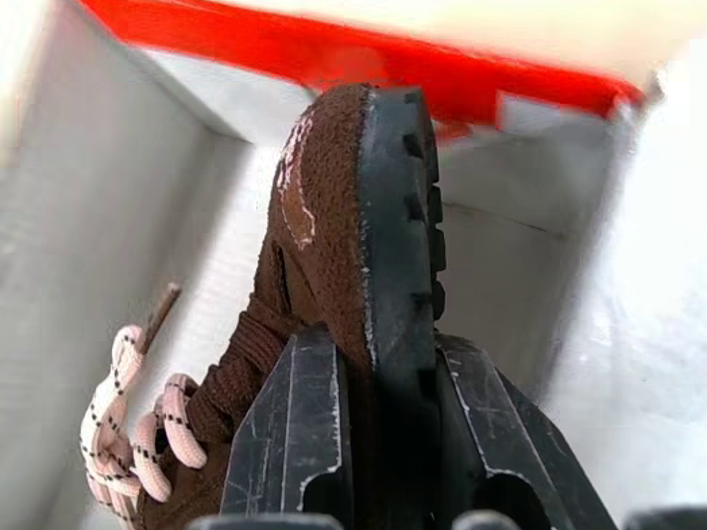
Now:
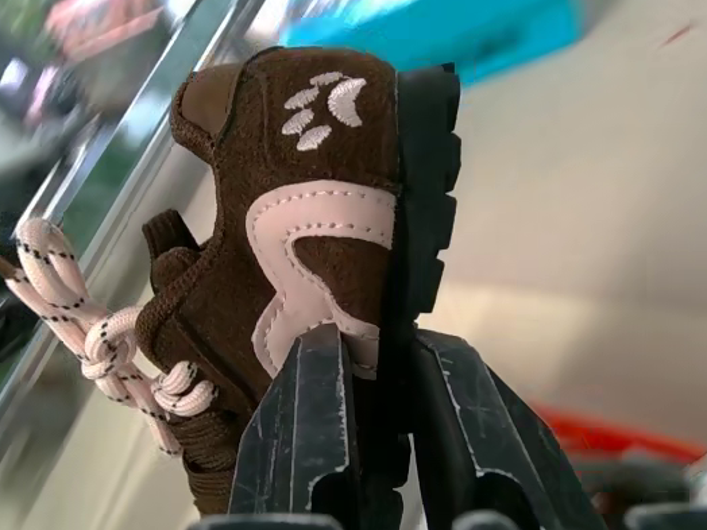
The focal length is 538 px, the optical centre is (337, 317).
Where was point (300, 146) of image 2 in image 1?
moved
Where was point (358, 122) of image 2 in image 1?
moved
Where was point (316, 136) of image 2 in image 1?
moved
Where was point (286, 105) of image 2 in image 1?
moved
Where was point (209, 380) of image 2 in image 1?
moved
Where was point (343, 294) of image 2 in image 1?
moved
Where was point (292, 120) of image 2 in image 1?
moved
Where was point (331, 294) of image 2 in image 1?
moved
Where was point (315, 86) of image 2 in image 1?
moved
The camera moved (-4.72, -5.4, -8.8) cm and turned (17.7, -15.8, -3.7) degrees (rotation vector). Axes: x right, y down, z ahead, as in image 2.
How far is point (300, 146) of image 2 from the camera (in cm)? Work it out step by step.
In image 1: it moved, so can't triangulate
Estimated depth: about 9.1 cm
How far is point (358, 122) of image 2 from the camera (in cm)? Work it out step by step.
In image 1: it moved, so can't triangulate
Estimated depth: about 8.9 cm
